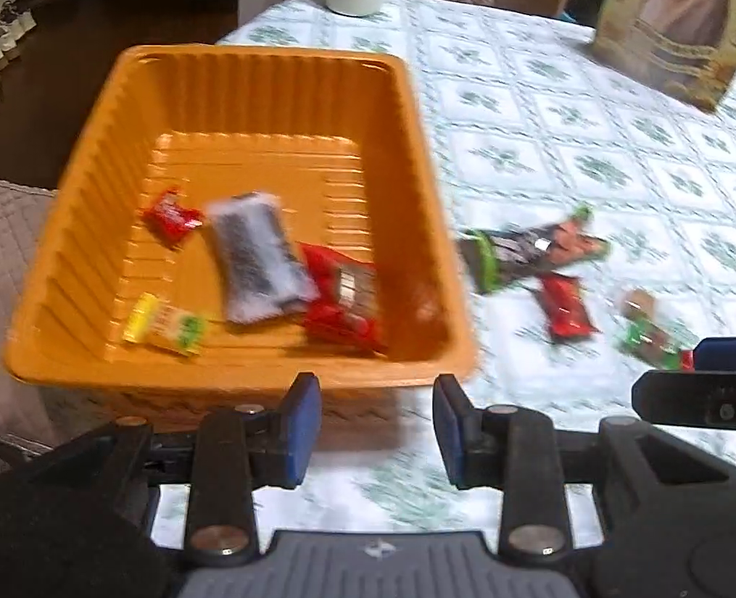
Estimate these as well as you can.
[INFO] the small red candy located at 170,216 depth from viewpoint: 319 mm
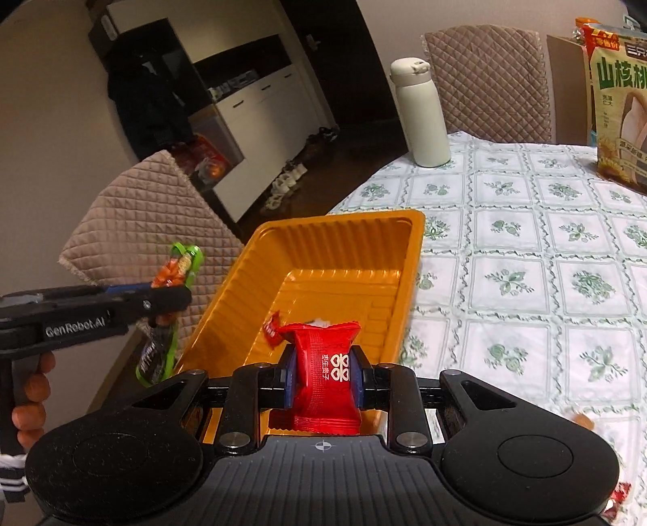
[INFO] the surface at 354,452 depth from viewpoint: 54 mm
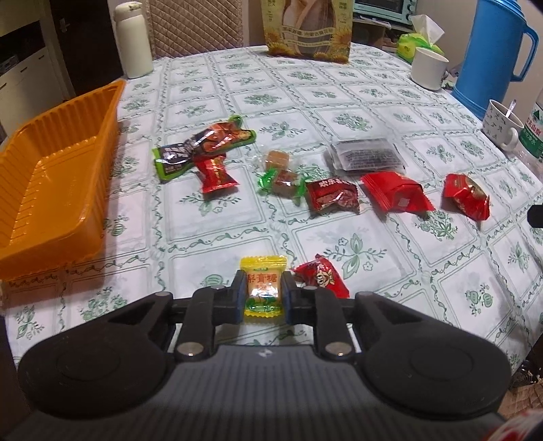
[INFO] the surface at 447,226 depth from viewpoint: 204 mm
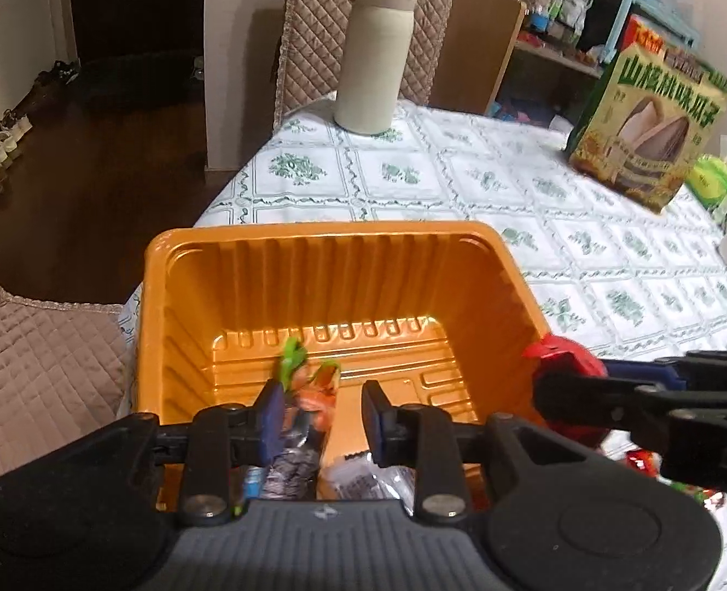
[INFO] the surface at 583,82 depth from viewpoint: 1166 mm
